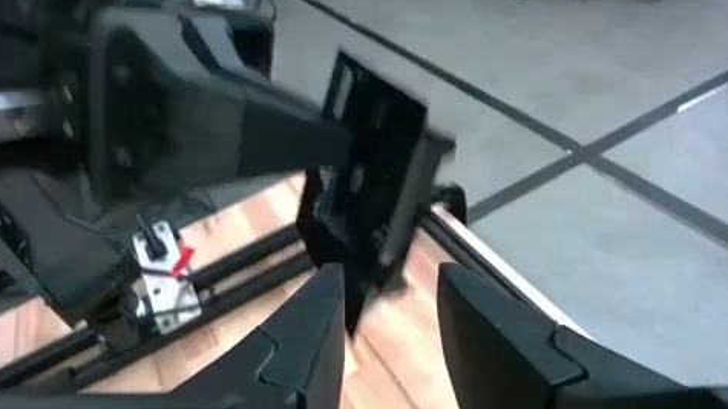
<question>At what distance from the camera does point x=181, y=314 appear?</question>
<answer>22.3 in</answer>
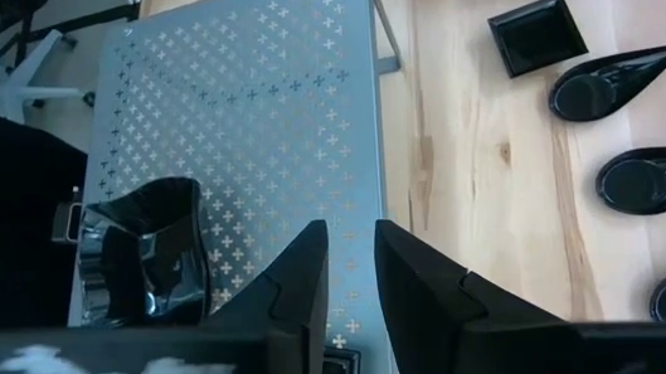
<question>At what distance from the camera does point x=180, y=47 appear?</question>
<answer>11.7 in</answer>
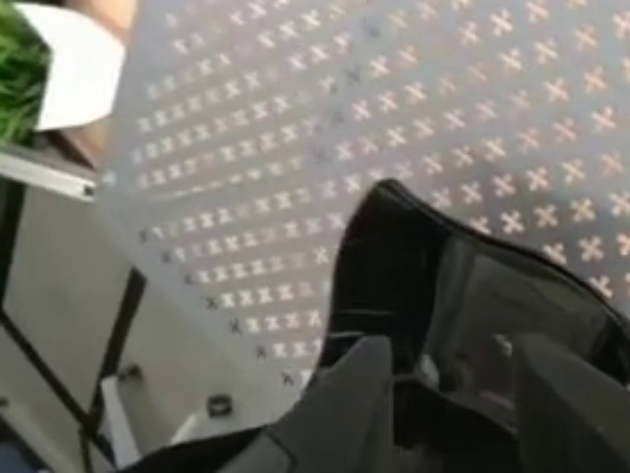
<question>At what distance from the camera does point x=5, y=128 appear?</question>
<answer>20.4 in</answer>
